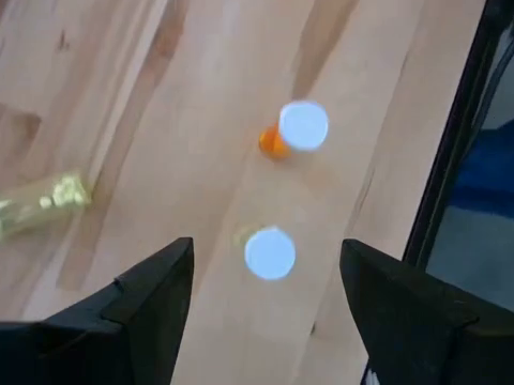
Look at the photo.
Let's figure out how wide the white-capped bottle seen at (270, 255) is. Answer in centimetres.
2.8

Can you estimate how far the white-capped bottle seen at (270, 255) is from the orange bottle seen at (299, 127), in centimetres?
7.0

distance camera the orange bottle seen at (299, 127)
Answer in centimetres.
18.8

